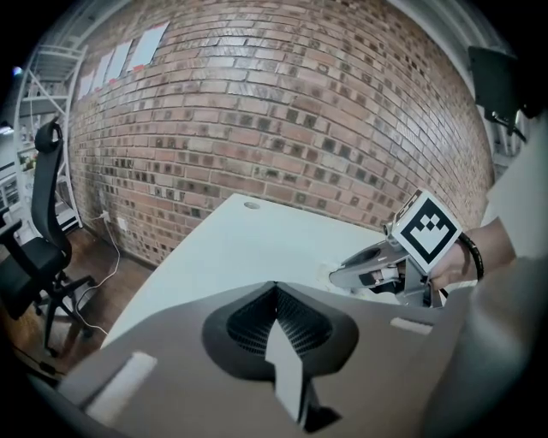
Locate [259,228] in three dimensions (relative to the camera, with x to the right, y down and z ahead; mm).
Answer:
(-34, 25, 319)

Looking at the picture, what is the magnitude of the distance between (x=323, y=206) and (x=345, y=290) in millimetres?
409

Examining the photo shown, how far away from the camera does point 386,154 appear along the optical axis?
1.431 feet

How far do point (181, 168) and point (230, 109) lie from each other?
0.316m

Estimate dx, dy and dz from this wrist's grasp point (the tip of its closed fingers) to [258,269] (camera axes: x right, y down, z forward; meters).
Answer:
(-0.032, 0.030, 0.092)

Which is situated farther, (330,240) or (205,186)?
(205,186)

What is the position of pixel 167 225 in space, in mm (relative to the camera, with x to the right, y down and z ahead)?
(-580, 36, 595)

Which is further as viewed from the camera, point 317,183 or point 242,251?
point 317,183

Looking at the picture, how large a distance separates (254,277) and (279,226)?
0.633 ft

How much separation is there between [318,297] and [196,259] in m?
0.184

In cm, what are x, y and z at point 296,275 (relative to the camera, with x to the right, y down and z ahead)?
(4.1, 9.9, 21.1)

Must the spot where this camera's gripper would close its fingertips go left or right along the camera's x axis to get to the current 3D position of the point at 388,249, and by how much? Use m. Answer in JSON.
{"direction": "right", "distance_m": 0.162}

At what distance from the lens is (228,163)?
476 mm

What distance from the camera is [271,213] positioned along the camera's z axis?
423 millimetres

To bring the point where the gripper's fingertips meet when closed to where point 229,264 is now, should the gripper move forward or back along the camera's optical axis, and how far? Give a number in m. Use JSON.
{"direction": "forward", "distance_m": 0.085}

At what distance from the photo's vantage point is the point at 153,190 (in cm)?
51.1

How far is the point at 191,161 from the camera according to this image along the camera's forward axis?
18.31 inches

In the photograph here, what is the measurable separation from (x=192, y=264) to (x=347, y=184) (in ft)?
1.963

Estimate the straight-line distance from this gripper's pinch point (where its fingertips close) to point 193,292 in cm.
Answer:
11.7

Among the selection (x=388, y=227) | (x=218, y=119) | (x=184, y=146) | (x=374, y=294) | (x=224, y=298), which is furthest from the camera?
(x=184, y=146)

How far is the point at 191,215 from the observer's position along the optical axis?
56.9 cm

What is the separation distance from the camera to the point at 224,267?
0.187m

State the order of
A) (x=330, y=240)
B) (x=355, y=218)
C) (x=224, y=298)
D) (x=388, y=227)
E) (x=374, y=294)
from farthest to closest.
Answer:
(x=355, y=218) > (x=330, y=240) > (x=374, y=294) > (x=388, y=227) > (x=224, y=298)

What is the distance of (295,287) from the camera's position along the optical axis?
0.095 metres

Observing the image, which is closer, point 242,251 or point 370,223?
point 242,251

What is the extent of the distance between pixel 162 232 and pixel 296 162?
0.806 meters

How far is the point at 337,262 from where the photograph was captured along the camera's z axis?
0.901ft
